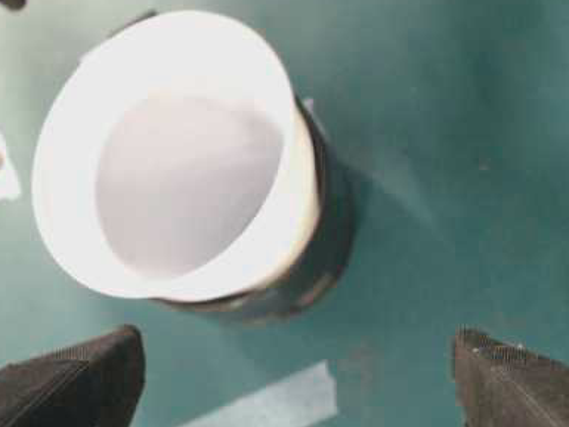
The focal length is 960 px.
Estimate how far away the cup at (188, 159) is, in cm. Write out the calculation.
Real size ≈ 9.0 cm
Edges: (41, 133), (342, 187)
Size in pixels = √((342 - 41)² + (187 - 133)²) = 306 px
Distance = focal length × real size / size in pixels = 960 × 9.0 / 306 = 28.2 cm
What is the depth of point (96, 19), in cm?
36.2
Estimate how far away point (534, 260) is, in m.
0.321
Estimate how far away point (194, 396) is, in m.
0.338
